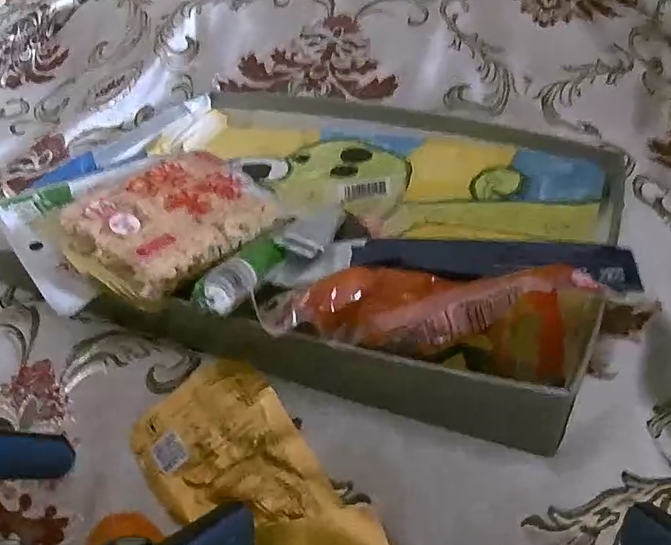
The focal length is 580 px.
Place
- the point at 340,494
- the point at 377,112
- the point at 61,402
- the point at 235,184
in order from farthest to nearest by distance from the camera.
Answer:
1. the point at 377,112
2. the point at 235,184
3. the point at 61,402
4. the point at 340,494

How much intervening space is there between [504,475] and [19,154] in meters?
0.475

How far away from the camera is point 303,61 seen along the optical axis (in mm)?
536

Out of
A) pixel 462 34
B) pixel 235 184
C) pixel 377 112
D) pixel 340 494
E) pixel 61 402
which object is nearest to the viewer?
pixel 340 494

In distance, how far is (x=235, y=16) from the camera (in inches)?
22.07

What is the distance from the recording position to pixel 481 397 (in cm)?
19.7

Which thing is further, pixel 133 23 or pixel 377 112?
pixel 133 23

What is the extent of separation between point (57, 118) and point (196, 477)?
0.438m

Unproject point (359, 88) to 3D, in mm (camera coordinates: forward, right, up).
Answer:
(516, 17, 171)

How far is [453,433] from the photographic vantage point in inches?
8.24

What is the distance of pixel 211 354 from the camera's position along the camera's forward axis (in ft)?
0.804

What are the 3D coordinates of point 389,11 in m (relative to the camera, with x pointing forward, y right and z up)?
(0.557, 0.046, 0.273)

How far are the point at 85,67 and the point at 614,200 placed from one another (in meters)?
0.529

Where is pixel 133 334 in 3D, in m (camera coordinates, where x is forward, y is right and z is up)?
(0.263, -0.097, -0.026)

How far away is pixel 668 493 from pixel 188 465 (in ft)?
0.588

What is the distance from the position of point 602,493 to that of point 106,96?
0.513 metres

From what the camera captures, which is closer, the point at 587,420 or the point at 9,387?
the point at 587,420

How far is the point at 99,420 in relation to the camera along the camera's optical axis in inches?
9.12

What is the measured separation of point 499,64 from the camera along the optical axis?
51.4cm

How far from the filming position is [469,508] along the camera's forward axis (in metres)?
0.185

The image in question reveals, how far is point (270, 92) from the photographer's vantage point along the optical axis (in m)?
0.519

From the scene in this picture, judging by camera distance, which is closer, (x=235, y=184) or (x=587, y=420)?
(x=587, y=420)

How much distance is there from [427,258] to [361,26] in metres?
0.383
